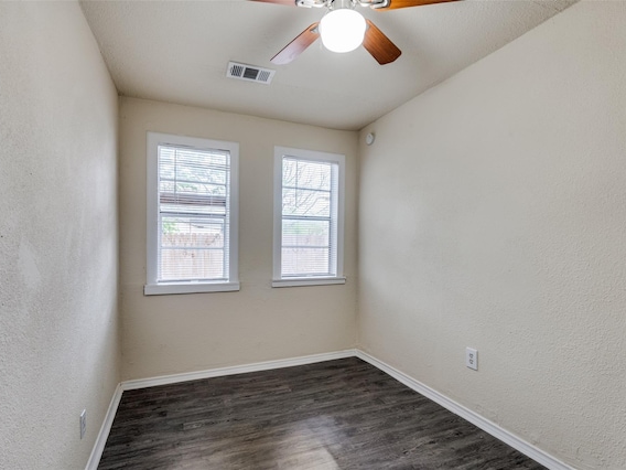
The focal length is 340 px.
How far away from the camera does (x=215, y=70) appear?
2.40 m

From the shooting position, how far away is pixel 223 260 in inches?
127

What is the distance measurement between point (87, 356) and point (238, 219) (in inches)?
66.1

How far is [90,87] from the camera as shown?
6.27 ft

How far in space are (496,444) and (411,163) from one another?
2.10 metres

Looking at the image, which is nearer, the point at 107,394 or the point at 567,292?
the point at 567,292

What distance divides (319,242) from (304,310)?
0.73 meters

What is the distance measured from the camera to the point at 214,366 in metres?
3.14

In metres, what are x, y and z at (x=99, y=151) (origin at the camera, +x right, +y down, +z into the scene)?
(-1.31, -0.51, 2.13)

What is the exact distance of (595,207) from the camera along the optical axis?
162 cm

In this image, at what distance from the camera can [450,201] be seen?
2.48m

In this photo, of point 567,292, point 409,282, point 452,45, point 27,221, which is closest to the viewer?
point 27,221

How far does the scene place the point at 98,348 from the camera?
6.80 ft

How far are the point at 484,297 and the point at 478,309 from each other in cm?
10

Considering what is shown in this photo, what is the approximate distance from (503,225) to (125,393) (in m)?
3.10

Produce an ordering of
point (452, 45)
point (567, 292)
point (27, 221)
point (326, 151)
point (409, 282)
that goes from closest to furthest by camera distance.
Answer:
point (27, 221)
point (567, 292)
point (452, 45)
point (409, 282)
point (326, 151)

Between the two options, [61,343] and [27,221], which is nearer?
[27,221]

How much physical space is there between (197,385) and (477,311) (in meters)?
2.34

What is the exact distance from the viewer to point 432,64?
7.44 ft

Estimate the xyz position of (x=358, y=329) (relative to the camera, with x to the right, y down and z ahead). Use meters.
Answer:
(0.51, 1.04, 3.68)

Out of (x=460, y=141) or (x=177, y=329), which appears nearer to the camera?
(x=460, y=141)

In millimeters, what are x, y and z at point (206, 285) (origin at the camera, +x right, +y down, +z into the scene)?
(-954, 453, 3088)

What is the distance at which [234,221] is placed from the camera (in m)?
3.20
